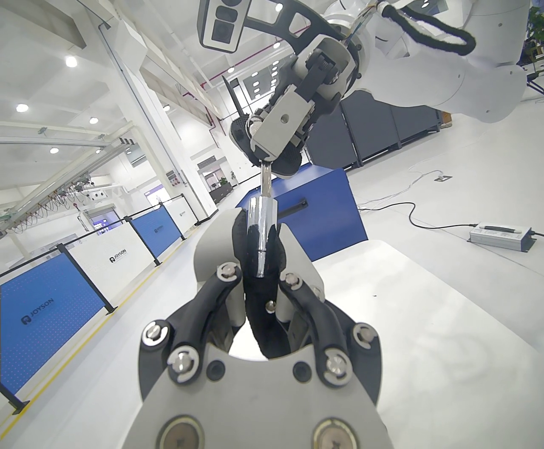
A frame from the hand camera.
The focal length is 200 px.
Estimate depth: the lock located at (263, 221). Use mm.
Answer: 124 mm.
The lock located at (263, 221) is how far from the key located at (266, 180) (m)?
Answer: 0.033 m.
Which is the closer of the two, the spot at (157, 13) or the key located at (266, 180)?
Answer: The key located at (266, 180).
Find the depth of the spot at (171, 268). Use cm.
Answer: 364.8 cm.
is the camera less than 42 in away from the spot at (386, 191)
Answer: Nope.
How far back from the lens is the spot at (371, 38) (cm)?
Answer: 18.9 cm.
